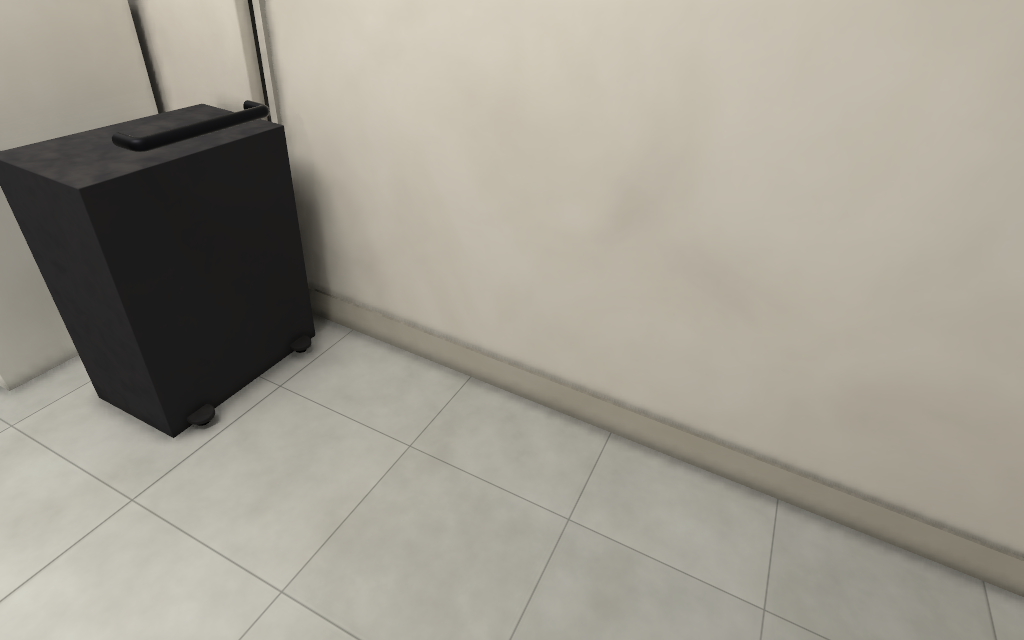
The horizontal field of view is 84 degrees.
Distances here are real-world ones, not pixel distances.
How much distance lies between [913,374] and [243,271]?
1398 millimetres

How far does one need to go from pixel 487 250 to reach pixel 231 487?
753 mm

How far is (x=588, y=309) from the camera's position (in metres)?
1.27

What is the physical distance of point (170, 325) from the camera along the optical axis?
1185 mm

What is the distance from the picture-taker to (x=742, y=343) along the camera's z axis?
3.762 ft

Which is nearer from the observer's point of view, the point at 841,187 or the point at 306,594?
the point at 841,187

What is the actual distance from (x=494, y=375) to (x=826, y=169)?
892 mm

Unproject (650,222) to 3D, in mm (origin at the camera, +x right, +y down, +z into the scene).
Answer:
(271, -191, 1107)

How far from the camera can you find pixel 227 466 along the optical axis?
1.24 metres

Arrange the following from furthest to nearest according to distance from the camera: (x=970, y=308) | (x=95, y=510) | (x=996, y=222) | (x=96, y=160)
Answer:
1. (x=95, y=510)
2. (x=96, y=160)
3. (x=970, y=308)
4. (x=996, y=222)

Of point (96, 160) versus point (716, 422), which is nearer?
point (96, 160)

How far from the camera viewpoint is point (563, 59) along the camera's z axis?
1028mm

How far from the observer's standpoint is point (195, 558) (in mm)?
1062

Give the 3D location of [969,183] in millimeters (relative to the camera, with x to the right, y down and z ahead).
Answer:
(688, -205, 852)

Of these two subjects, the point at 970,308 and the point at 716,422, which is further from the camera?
the point at 716,422

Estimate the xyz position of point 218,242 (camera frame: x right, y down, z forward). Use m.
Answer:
(-0.636, -0.168, 1.227)

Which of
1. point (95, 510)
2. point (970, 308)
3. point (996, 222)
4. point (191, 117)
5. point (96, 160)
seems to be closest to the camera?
point (996, 222)

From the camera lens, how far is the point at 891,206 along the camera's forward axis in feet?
2.99

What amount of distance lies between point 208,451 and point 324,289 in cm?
56.2

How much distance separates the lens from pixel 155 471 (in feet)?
3.98

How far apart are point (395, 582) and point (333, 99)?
104.4 cm

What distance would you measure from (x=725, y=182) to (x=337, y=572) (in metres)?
1.01

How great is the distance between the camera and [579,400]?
140.6 centimetres
